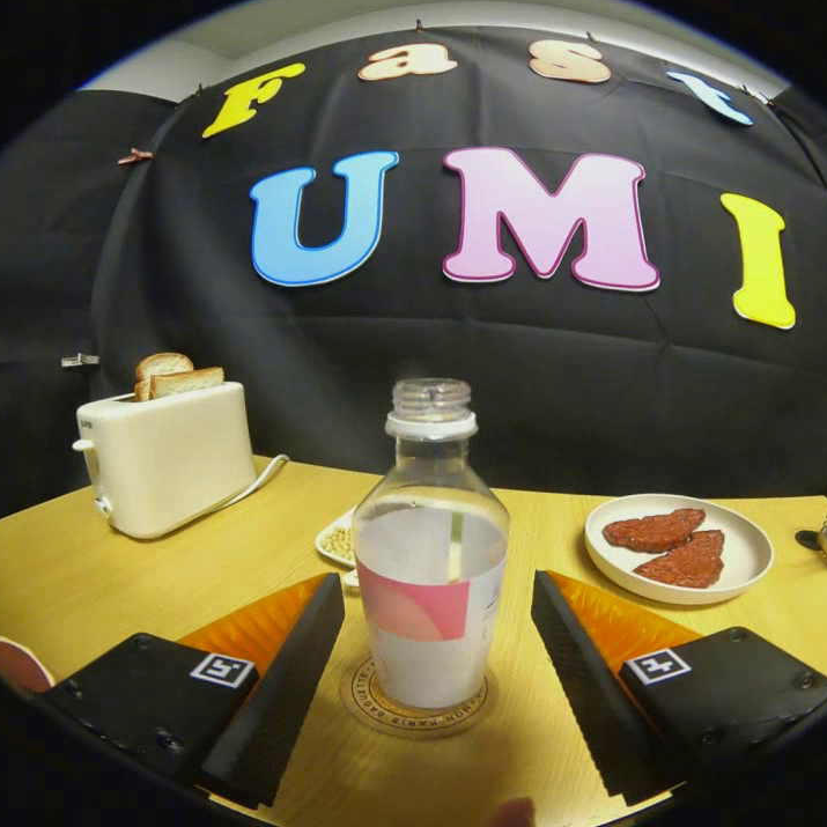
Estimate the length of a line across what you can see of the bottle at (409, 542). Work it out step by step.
Actual size: about 5.3 cm
Edge pixels: (352, 538), (507, 550)
Size in pixels = sqrt((507 - 352)^2 + (550 - 538)^2) = 155 px
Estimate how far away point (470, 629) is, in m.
0.122
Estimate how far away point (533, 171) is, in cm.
46.9
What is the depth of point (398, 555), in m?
0.114
